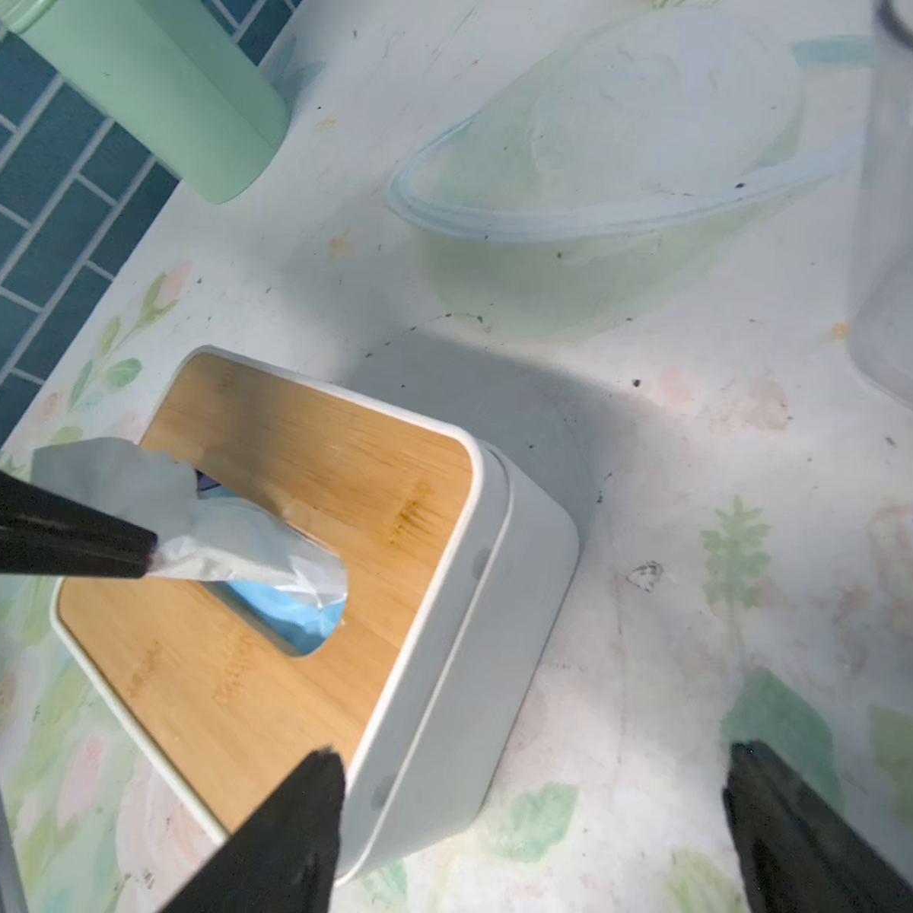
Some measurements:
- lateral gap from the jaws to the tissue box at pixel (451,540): 20 mm to the left.
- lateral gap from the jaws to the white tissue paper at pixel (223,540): 86 mm to the left.
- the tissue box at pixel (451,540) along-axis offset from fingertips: 51 mm.
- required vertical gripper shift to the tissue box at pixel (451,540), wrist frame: 12 mm up.
